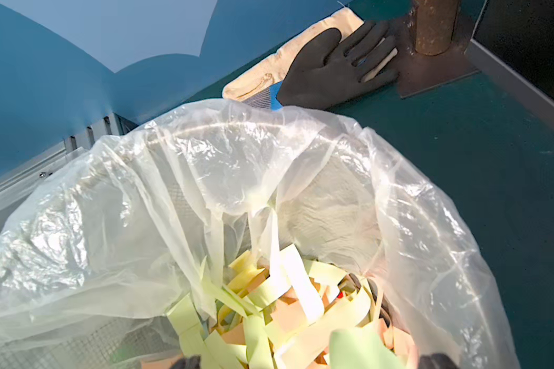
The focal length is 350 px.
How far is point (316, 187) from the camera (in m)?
0.20
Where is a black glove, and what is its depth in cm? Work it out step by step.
Pixel: (329, 68)
Endpoints: (281, 86), (395, 43)
Size in the image = √((395 - 281)² + (86 - 43)²) = 122 px
Real size ≈ 17.3 cm
Depth = focal length × real size / size in the image = 350 × 17.3 / 122 = 49.6 cm
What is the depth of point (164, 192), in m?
0.20
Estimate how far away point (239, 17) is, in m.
0.58
